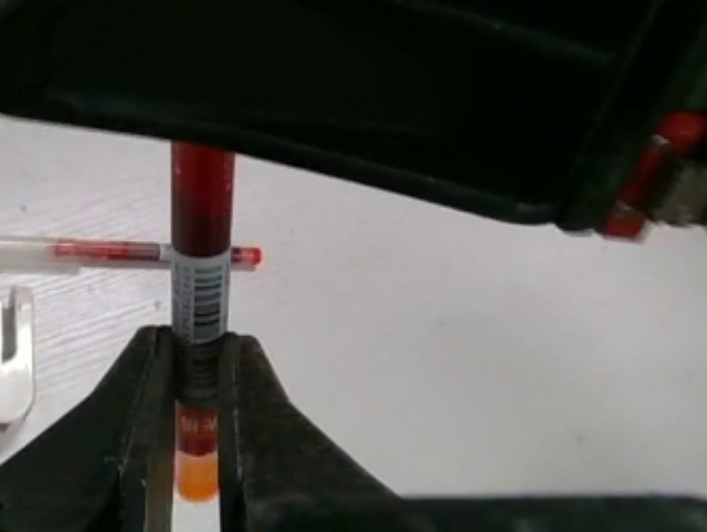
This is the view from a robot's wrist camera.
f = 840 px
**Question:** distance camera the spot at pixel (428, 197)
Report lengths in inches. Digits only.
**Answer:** 4.4

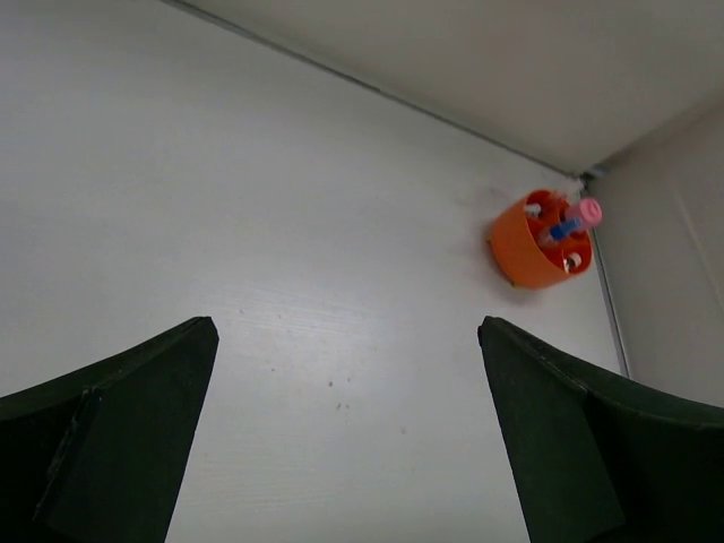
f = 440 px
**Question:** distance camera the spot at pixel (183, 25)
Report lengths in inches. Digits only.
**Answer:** 23.5

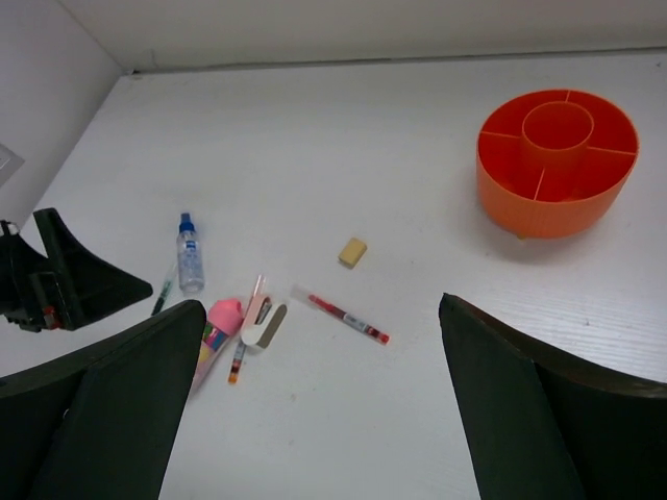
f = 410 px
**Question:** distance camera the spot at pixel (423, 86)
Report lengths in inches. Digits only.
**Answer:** 24.6

